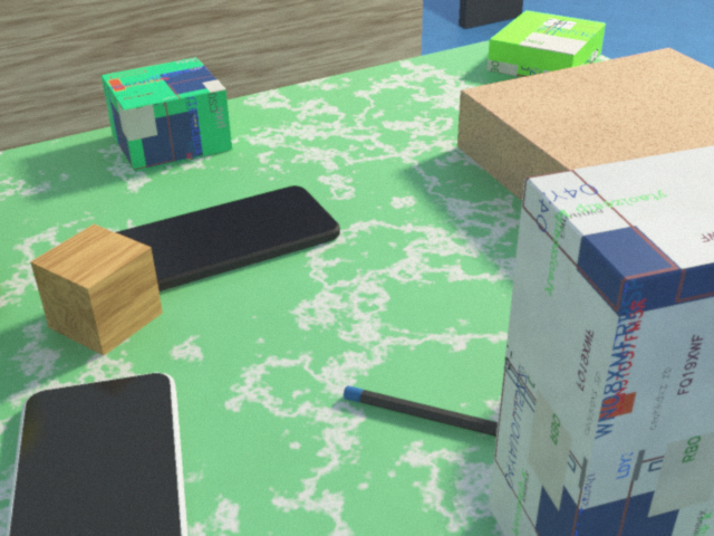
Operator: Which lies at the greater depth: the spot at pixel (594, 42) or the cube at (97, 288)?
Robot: the spot at pixel (594, 42)
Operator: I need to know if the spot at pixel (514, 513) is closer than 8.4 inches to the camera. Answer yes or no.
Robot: no
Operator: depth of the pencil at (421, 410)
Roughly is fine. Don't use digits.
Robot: sixteen inches
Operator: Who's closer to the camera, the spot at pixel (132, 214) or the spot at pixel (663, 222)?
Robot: the spot at pixel (663, 222)
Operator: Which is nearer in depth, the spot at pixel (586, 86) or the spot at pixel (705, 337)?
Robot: the spot at pixel (705, 337)
